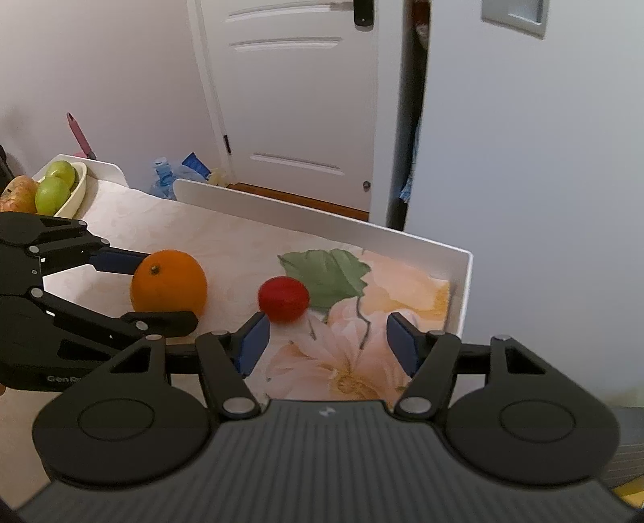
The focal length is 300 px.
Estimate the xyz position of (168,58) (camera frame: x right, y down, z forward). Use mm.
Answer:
(-664, -795, 953)

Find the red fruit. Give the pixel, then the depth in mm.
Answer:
[284, 299], 187 mm

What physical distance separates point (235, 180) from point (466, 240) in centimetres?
152.7

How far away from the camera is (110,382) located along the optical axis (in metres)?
0.054

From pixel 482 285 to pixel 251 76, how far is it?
1205 millimetres

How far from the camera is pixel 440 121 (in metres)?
0.205

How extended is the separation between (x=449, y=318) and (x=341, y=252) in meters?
0.092

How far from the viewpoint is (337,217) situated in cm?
21.3

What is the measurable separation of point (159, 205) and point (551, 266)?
16.54 inches

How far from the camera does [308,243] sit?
0.765ft

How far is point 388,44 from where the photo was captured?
6.96 inches

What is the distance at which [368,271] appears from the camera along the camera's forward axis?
0.211 m

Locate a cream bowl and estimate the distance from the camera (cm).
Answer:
(79,189), 29.1 cm

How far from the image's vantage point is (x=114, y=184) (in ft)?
1.077

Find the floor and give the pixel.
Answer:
(305, 203)

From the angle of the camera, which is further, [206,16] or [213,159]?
[213,159]

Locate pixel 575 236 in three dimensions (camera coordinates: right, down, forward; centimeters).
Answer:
(23.4, -1.0, 21.0)

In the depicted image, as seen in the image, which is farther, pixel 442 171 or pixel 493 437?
pixel 442 171

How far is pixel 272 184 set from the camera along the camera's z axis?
59.85 inches

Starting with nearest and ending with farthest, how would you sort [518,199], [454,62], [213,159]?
[454,62]
[518,199]
[213,159]
